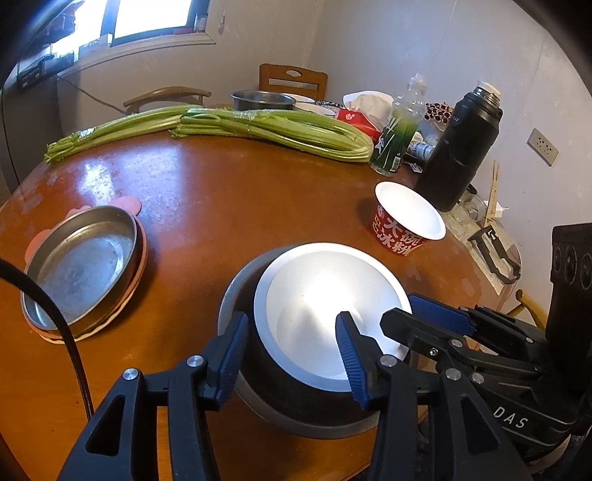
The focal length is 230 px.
Prompt: Tell me the distance between the surface at (x=319, y=241) and the round steel bowl @ (x=237, y=292). [cm] A rough figure will do. Just the number.
Response: 14

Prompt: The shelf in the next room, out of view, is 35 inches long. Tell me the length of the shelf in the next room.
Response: The shelf in the next room is 35 inches long.

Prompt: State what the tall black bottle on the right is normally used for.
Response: Carrying drinks

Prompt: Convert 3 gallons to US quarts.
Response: Three US gallons equal 12 US quarts.

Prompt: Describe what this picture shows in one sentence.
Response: Black gripper arms reach over a shiny brown table holding bowls, a patterned paper cup, bottles and a bunch of long green stalks.

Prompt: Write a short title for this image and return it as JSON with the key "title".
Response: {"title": "Robot Grippers Over a Dining Table"}

